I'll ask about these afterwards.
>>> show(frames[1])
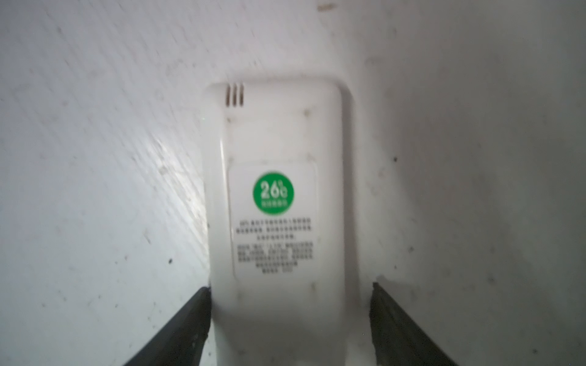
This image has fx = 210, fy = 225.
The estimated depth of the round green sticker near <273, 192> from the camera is 76 mm.
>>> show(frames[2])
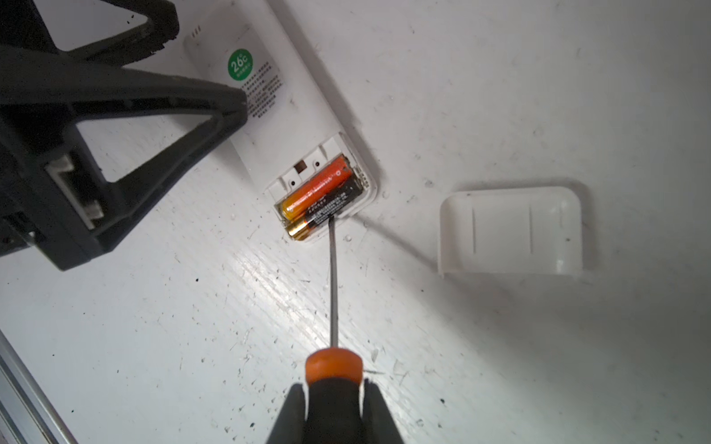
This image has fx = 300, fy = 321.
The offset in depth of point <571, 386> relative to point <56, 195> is 51 mm.
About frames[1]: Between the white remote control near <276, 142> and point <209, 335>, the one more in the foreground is the white remote control near <276, 142>.
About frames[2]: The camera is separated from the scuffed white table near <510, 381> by 143 mm.
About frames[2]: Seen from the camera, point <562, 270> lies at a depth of 136 mm.
